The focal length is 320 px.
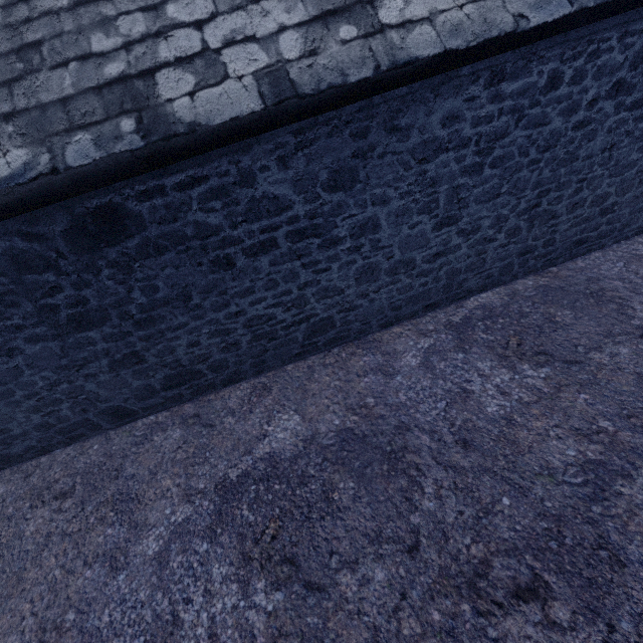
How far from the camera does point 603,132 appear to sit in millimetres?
3576

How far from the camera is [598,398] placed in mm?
3096

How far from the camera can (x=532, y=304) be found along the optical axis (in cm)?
418

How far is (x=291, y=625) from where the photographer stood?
2.40 m

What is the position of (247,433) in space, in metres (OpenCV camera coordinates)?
(-0.87, 1.31, 3.77)

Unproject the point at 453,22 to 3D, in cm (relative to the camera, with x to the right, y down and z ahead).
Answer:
(108, -244, 262)

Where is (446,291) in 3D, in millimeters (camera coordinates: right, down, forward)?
(1710, -405, 4395)

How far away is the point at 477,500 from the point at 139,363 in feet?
12.5

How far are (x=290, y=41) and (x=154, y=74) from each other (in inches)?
44.7

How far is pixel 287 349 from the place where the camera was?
14.0 feet

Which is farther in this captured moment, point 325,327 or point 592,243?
point 592,243

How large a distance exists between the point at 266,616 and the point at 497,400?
2808 mm

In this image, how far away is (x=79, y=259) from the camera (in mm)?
2998

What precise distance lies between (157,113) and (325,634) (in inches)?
162

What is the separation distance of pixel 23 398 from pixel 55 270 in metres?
1.81

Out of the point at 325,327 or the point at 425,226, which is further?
the point at 325,327

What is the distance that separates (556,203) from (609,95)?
3.59 ft

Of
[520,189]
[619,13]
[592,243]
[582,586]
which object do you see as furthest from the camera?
[592,243]

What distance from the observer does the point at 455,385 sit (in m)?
3.58

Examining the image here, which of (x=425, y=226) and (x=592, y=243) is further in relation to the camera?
(x=592, y=243)

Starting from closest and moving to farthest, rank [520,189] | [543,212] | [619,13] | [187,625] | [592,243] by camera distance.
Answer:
[187,625] → [619,13] → [520,189] → [543,212] → [592,243]

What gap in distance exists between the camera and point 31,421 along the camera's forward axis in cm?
393

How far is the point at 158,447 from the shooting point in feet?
12.9
